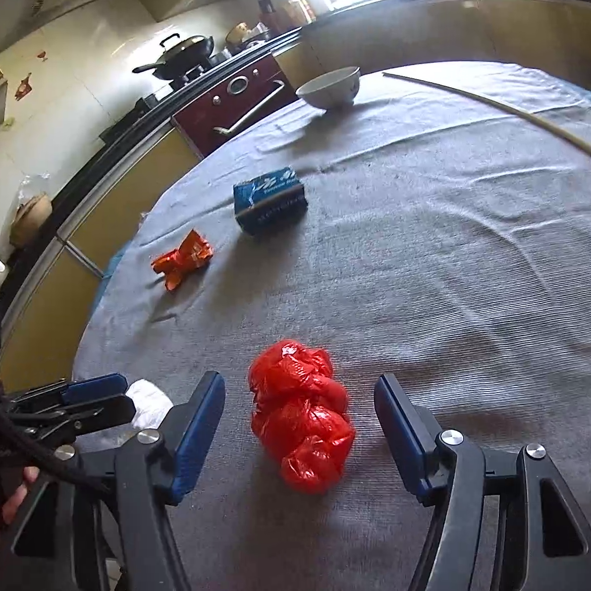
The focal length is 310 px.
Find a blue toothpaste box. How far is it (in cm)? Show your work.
Position in the image: (271, 198)
Opposite edges: (235, 213), (304, 188)
Span in pixels = √((304 - 235)² + (213 - 188)²) = 73 px
True span ≈ 6.9 cm
Distance = focal length × true span / span in pixels = 310 × 6.9 / 73 = 29.3 cm
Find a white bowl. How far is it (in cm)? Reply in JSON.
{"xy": [334, 88], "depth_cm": 38.8}
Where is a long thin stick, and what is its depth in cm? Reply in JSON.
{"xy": [395, 75], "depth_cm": 45.5}
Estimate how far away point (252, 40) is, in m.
1.24
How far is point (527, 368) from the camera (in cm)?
12.1
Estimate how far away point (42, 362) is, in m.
0.47
